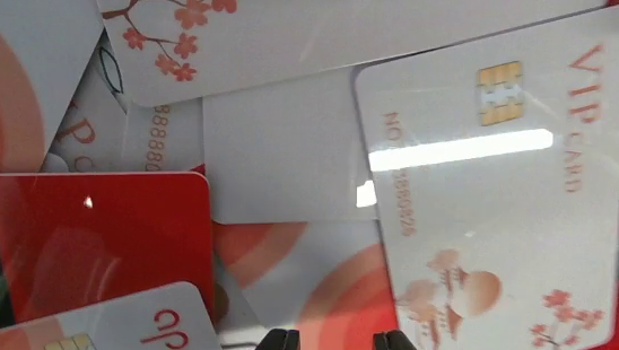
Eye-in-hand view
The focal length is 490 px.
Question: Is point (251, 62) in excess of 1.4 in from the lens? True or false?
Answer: True

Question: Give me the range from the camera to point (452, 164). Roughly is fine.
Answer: It's roughly 4 in from the lens.

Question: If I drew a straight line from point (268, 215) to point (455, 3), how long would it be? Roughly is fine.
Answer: Roughly 2 in.

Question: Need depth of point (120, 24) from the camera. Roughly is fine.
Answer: 3 in.

